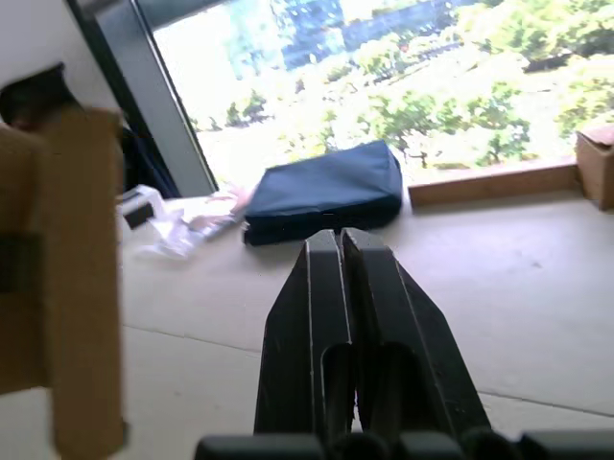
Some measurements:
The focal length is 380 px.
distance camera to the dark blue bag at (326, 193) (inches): 20.2
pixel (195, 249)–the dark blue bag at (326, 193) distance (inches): 9.3
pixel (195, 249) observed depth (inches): 23.4
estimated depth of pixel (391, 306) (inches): 2.6
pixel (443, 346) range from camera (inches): 2.5
